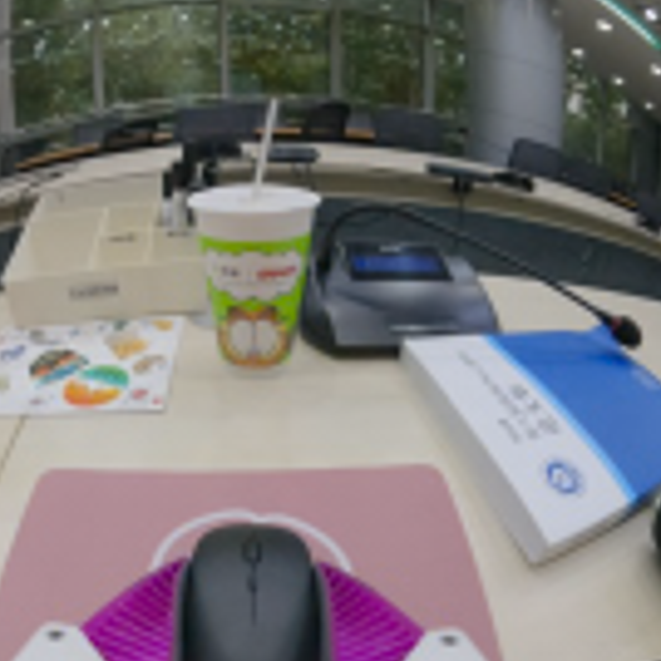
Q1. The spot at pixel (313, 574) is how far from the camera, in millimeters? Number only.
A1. 126

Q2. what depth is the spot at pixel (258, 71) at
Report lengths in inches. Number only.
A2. 170.6

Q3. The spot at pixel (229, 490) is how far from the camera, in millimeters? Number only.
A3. 231

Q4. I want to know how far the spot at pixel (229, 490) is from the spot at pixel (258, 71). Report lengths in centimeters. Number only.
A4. 521.8

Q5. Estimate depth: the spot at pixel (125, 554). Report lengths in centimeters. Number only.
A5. 18.2

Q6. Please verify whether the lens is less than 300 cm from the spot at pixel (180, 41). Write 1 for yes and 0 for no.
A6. 0

